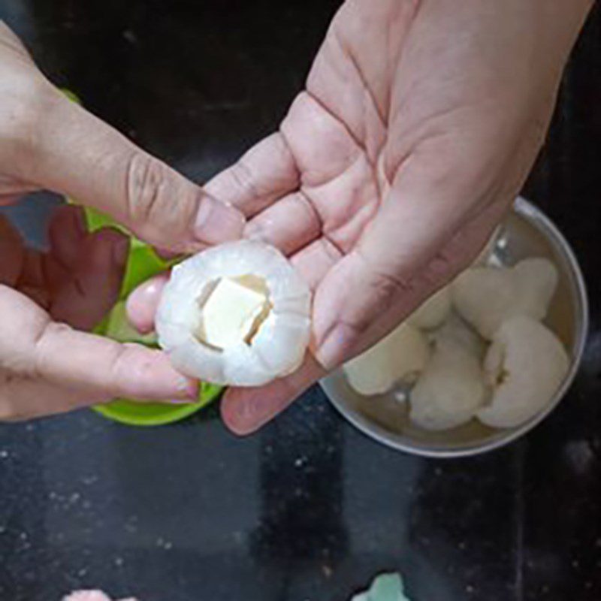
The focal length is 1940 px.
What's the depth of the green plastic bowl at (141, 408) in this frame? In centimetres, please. 86.0 centimetres.
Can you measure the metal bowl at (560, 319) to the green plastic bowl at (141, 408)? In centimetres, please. 19.0 centimetres.
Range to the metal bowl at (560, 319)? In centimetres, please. 85.7 centimetres.
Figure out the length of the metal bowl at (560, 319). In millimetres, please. 116 millimetres.
